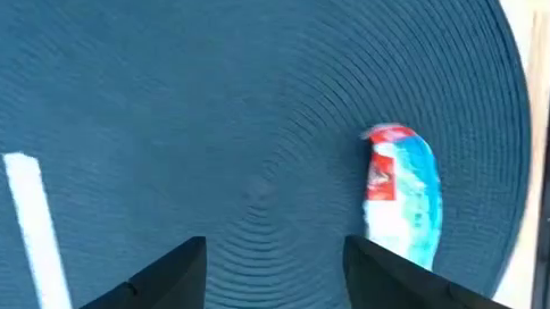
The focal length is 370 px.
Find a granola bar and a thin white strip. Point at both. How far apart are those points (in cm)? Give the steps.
Granola bar: pixel (403, 198), depth ≈ 20.7 cm
Thin white strip: pixel (38, 245), depth ≈ 19.6 cm
Offset in the image plane ≈ 20.2 cm
Depth offset = 20.7 − 19.6 = 1.1 cm
Distance = √(offset in the image plane² + depth offset²) = √(20.2² + 1.1²) = 20.2 cm
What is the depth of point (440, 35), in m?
0.22
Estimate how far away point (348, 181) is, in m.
0.22
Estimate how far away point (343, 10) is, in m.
0.21
